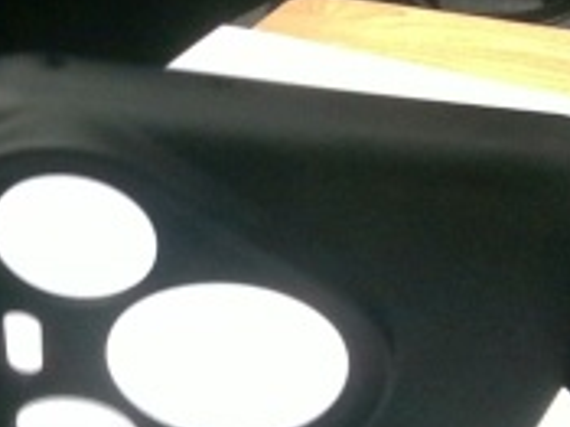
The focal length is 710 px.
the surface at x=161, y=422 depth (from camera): 8.8cm.
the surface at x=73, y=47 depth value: 124.0cm.
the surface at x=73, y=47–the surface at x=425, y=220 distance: 126.5cm.
